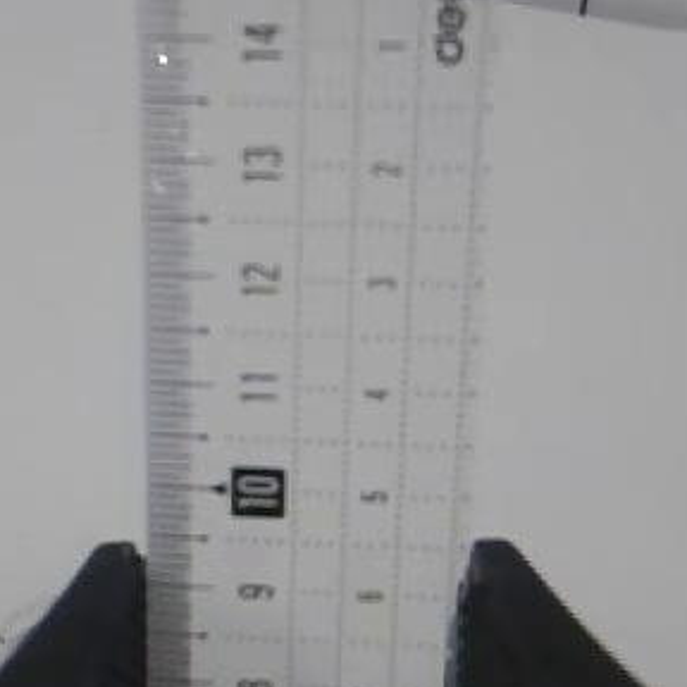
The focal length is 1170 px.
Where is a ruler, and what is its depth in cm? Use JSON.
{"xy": [316, 41], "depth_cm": 10.8}
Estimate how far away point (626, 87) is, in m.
0.73
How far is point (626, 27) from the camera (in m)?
0.79
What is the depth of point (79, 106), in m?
0.69
